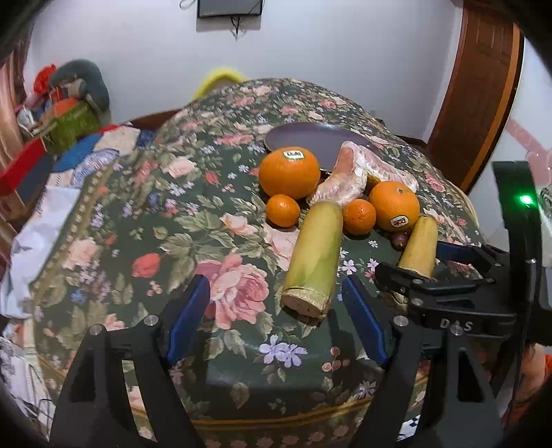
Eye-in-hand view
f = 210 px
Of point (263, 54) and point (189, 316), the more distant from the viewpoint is point (263, 54).
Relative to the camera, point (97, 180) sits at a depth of 25.4cm.
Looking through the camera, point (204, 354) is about 10.9cm away.
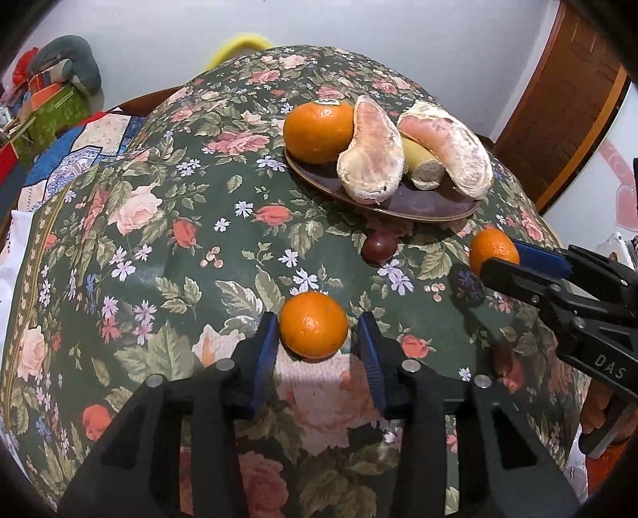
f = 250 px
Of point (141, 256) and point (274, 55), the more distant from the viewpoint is point (274, 55).
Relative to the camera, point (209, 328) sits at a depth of 11.4cm.
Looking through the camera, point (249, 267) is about 14.0cm away.
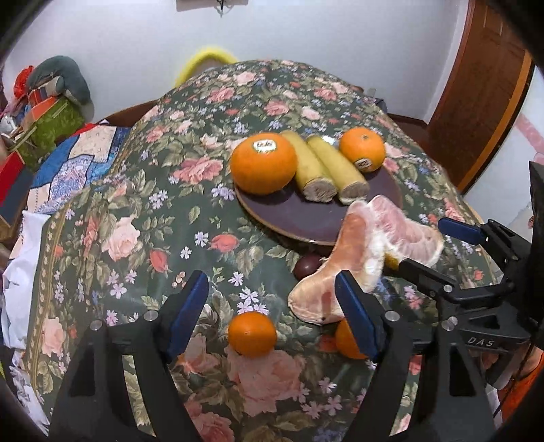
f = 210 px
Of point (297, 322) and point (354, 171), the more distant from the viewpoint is point (354, 171).
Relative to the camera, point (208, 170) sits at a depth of 24.4cm.
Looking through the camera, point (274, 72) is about 44.1cm away.
